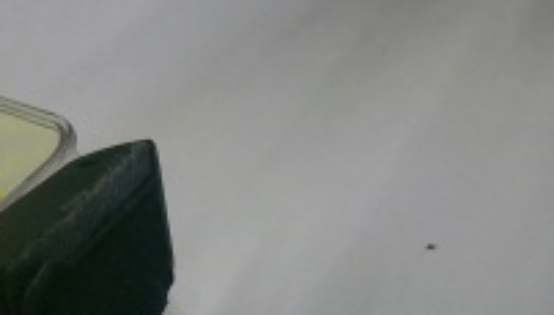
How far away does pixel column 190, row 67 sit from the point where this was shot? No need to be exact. 11 inches.
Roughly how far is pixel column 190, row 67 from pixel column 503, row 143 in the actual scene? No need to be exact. 6 inches.
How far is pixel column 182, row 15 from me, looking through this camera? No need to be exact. 13 inches.
